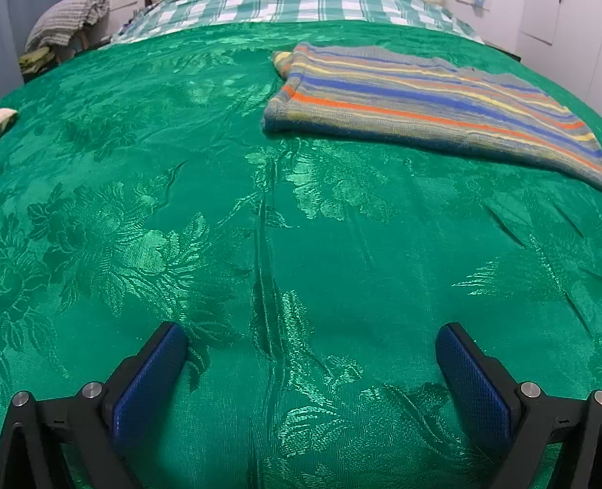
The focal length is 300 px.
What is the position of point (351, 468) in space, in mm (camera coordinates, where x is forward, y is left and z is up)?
(72, -15, -69)

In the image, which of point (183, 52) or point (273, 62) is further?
point (183, 52)

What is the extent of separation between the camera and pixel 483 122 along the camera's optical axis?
7.40 inches

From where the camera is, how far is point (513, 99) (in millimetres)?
242

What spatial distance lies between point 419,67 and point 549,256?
0.261 metres

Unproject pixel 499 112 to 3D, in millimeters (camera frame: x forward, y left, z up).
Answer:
(210, -182, 121)

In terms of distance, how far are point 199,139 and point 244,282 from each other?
12.3cm

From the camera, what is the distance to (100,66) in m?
0.440

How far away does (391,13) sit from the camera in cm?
88.1

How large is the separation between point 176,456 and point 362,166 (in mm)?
164

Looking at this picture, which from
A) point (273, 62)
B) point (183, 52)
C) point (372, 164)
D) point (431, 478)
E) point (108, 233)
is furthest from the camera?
point (183, 52)

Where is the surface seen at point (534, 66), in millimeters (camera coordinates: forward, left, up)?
(1180, -1454, 1111)

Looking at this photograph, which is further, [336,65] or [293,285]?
[336,65]

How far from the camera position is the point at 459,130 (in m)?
0.171

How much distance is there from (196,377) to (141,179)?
4.95 inches

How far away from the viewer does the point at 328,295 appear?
11.4 cm

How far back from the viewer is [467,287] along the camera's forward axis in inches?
4.44

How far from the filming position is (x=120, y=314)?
0.337 feet

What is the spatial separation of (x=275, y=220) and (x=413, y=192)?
75 mm

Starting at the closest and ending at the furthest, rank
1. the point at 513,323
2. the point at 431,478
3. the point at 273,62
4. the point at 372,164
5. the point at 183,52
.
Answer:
the point at 431,478
the point at 513,323
the point at 372,164
the point at 273,62
the point at 183,52

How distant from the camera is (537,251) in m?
0.123

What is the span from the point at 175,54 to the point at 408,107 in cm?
40.3

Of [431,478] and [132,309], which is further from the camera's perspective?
[132,309]
